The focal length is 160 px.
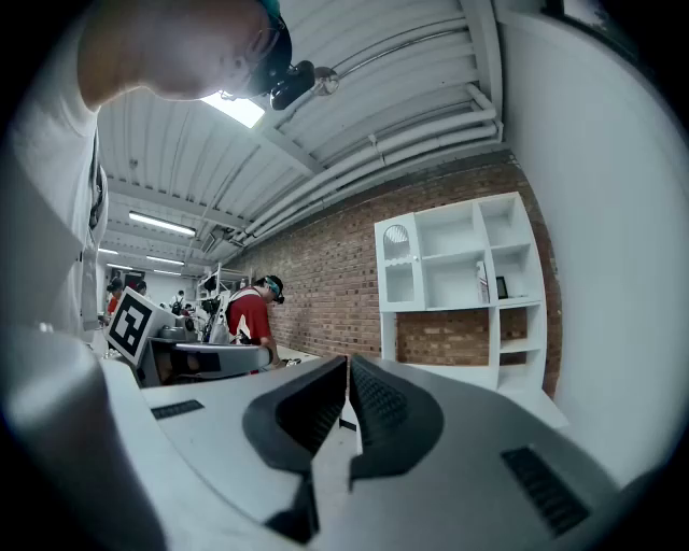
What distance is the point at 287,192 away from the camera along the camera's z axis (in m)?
2.019

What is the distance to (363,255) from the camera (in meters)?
1.535

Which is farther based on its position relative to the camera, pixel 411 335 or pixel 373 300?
pixel 373 300

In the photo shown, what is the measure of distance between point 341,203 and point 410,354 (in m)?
1.664

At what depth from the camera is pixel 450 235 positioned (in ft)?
3.462

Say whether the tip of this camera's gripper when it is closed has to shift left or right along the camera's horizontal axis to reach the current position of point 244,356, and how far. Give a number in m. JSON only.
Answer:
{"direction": "left", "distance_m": 0.091}

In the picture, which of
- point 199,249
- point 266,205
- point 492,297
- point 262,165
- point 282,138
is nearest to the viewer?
point 492,297

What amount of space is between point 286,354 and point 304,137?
230.9 cm

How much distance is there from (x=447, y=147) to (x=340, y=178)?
0.992 m

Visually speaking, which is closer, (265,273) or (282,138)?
(282,138)

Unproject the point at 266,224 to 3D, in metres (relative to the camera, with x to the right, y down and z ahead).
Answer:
(-1.157, -0.718, 2.177)

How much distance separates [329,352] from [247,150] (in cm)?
228.5

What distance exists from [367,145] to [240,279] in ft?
9.346

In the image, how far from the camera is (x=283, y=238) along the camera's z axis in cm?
233.9

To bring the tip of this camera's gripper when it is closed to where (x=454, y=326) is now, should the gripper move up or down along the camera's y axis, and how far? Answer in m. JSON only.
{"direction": "down", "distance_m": 0.325}

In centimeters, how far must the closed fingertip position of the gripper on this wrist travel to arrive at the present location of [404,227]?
105.8

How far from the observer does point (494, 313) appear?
70.0 centimetres

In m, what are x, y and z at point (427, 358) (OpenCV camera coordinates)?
(0.616, 0.643, 1.075)

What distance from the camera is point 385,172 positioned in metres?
1.339

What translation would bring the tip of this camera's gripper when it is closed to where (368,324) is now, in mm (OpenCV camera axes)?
(207, 397, 1297)

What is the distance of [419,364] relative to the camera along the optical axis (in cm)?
109.9

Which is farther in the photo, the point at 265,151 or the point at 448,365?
the point at 265,151

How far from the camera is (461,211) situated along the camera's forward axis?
90.8 cm

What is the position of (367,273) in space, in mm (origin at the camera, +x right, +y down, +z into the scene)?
(196, 1, 1480)

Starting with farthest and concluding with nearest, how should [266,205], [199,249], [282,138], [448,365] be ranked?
[199,249], [266,205], [282,138], [448,365]

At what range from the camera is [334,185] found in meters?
1.519

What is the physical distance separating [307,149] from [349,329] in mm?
1882
